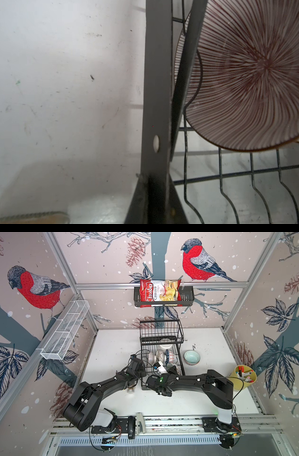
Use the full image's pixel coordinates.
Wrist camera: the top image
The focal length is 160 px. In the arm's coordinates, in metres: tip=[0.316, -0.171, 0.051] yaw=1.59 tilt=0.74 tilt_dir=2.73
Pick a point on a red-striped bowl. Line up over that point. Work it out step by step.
Red-striped bowl: at (272, 60)
Where the gripper would land: (134, 163)
Gap right in the image ≈ 0.084 m
Gap up in the image ≈ 0.072 m
Image right, in the arm's axes = (cos(yaw), sin(yaw)) = (cos(1.59), sin(1.59)) = (-0.019, 1.000)
Image up, in the arm's axes = (-sin(yaw), cos(yaw)) = (-1.000, -0.019)
Move = gap right * image right + gap up * image up = 0.084 * (-0.019, 1.000) + 0.072 * (-1.000, -0.019) = (-0.074, 0.083) m
Target = tip + move = (0.316, -0.171) + (-0.074, 0.083) = (0.242, -0.088) m
Distance to move = sqrt((-0.074)^2 + 0.083^2) = 0.111 m
Lined up already (within 0.02 m)? 0.111 >= 0.02, so no
